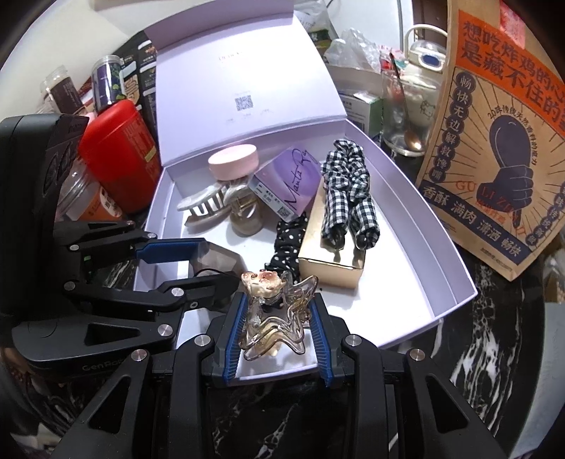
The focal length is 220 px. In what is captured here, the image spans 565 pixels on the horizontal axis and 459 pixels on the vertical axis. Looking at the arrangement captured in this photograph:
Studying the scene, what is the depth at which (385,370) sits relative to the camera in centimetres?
6.3

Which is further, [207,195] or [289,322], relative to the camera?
[207,195]

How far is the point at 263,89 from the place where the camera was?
0.682 feet

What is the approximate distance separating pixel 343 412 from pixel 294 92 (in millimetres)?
308

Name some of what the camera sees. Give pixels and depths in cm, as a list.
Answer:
- red canister (118,155): 20.1 cm
- open lilac box (448,282): 11.4 cm

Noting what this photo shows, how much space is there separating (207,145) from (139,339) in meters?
0.210

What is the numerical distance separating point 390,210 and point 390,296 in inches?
3.09

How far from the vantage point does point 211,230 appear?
0.223 metres

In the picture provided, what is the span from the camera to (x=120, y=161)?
20.6cm

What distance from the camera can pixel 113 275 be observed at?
21.9 cm

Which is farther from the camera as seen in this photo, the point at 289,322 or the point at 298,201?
the point at 298,201

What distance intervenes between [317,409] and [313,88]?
31.1 centimetres

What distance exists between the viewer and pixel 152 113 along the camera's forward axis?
0.264m

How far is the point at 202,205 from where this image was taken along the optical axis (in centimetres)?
21.7

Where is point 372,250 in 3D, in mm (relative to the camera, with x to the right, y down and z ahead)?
(82, 8, 177)

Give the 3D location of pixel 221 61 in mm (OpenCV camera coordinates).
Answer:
(-73, -233, 203)

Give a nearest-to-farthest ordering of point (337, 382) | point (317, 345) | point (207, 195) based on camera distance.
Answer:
point (337, 382)
point (317, 345)
point (207, 195)

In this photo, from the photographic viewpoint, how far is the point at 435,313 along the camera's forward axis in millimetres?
130
